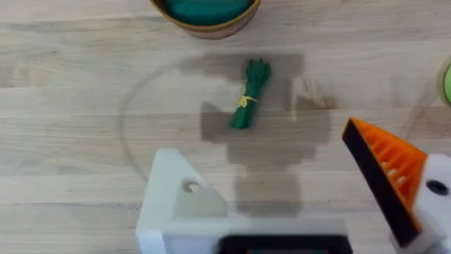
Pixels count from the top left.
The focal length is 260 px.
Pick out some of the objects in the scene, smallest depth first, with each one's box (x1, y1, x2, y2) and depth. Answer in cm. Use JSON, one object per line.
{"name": "brown bowl", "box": [150, 0, 261, 40], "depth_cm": 33.3}
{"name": "light green round object", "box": [443, 66, 451, 103], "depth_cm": 36.5}
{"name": "green toy asparagus bundle", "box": [229, 59, 271, 129], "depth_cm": 37.5}

